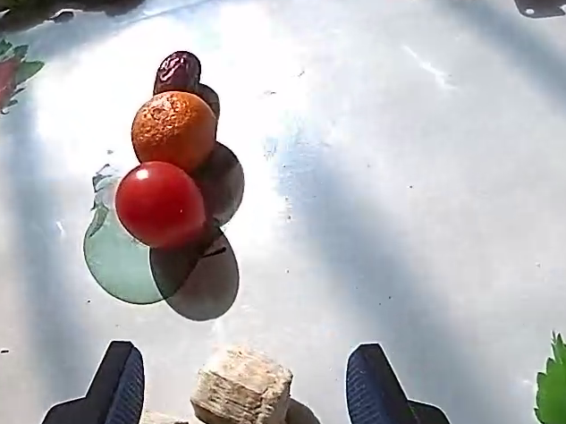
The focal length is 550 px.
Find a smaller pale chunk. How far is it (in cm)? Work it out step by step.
Pixel: (241, 387)
Endpoints: (197, 376), (286, 412)
Size in pixels = sqrt((286 - 197)**2 + (412 - 376)**2) = 96 px
Physical size ~ 2.4 cm
Depth = focal length * physical size / size in pixels = 550 * 2.4 / 96 = 13.8 cm
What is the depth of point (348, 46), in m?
0.222
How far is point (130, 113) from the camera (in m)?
0.242
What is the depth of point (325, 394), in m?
0.146
